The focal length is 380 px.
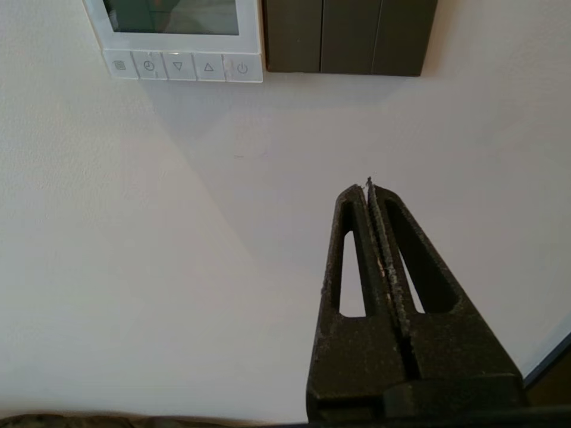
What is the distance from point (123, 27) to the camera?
0.641 ft

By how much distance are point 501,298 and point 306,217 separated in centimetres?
23.4

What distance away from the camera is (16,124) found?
278 mm

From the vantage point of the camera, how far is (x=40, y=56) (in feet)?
0.801

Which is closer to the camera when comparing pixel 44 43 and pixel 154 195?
pixel 44 43

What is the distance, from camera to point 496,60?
22.5cm

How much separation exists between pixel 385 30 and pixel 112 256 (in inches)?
12.05

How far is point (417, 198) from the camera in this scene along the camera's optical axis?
30.1 centimetres

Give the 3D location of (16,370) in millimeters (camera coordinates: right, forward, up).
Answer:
(-359, 537, -210)

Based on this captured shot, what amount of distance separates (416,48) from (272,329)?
338mm

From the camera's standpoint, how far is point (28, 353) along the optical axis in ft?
1.652

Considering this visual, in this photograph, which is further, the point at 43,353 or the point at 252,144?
the point at 43,353

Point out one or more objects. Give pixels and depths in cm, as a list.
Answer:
- control panel (180,36): 19.6 cm

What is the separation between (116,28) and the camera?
0.641ft

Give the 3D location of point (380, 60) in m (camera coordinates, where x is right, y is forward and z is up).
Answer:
(0.052, 0.203, 0.083)

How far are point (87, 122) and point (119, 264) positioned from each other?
15.2 cm

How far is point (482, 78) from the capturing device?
9.15 inches

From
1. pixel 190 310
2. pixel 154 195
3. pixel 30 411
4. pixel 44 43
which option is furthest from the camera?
pixel 30 411
